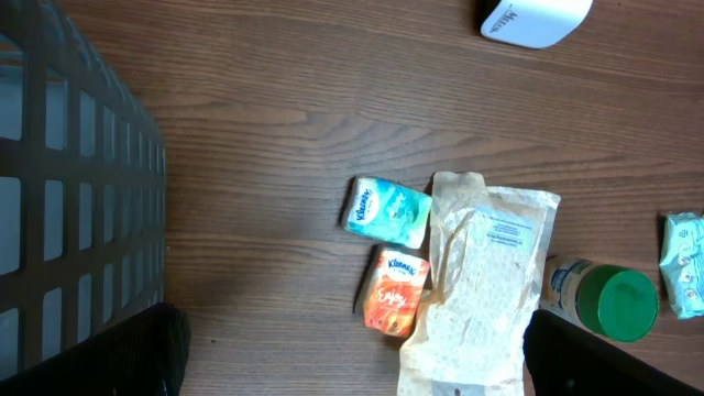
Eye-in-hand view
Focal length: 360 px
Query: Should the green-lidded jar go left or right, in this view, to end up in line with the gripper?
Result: left
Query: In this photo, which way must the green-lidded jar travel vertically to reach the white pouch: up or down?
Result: up
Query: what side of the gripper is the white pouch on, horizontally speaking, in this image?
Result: right
